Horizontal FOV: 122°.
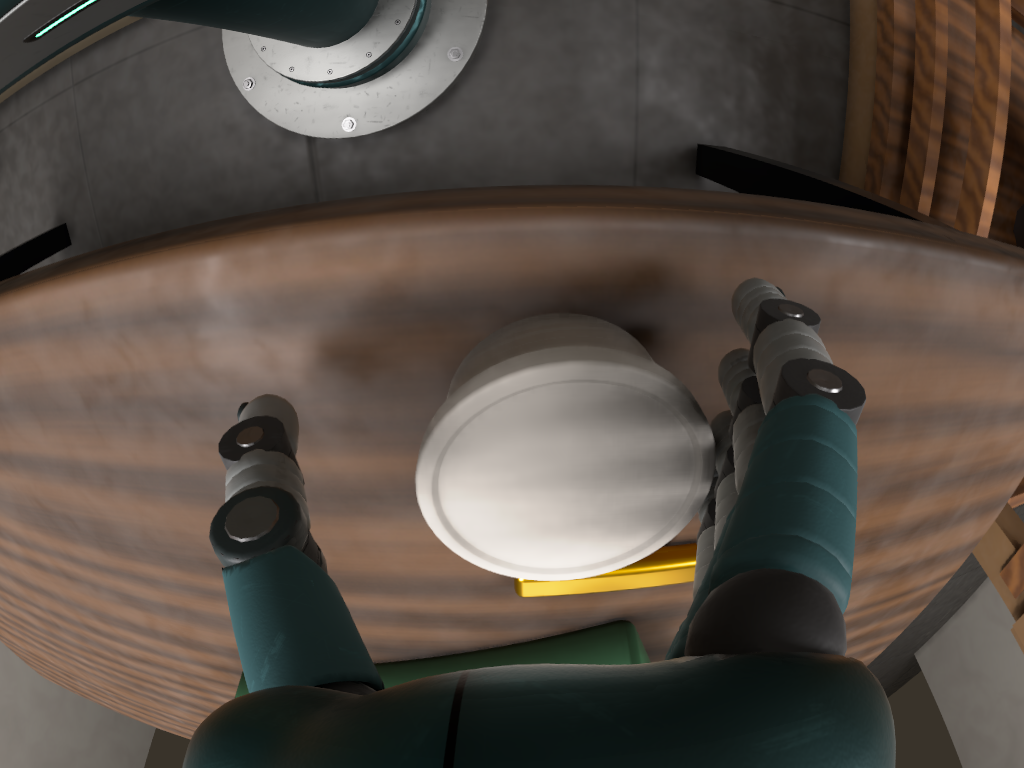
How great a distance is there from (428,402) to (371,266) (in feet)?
0.183

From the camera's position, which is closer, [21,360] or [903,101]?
[21,360]

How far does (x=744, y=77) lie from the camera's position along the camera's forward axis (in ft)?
2.293

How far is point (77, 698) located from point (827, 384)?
13.035 feet

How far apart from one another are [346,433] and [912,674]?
6.101 m

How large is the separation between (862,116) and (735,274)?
94.3 cm

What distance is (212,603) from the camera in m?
0.266

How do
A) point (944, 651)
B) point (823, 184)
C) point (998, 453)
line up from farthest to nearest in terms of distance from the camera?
point (944, 651) → point (823, 184) → point (998, 453)

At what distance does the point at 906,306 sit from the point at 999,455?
0.699 feet

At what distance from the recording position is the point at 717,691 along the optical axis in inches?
1.23

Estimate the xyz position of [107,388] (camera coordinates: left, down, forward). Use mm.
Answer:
(190, 2, 170)

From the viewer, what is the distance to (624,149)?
78.6cm

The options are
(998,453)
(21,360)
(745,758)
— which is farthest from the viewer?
(998,453)

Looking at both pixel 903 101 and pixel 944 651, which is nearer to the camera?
pixel 903 101

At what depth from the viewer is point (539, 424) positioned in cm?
13.0

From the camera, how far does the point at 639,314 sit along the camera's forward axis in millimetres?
160

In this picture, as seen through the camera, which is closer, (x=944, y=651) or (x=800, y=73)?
(x=800, y=73)

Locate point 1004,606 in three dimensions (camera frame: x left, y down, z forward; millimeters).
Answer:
(-3499, 1581, 1833)

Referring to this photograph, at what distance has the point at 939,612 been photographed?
7.240 ft

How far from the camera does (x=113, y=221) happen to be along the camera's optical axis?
78.7 cm

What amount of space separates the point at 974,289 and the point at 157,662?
723 mm

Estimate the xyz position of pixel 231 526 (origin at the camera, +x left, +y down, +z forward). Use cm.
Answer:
(6.1, 3.1, 8.9)

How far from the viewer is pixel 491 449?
135 millimetres
